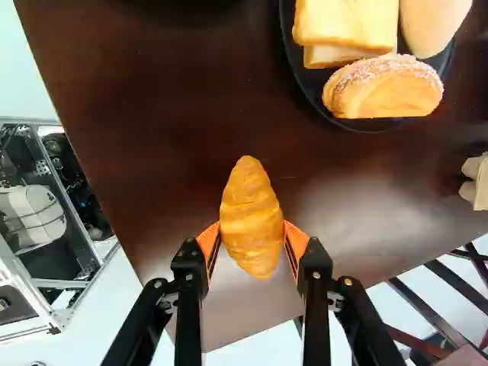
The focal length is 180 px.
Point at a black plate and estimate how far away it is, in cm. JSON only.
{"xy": [313, 80], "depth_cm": 20.7}
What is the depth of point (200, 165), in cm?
21.2
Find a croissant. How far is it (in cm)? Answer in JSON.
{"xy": [252, 216], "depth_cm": 16.7}
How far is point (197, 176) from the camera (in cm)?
21.5
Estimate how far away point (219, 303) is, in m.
0.28
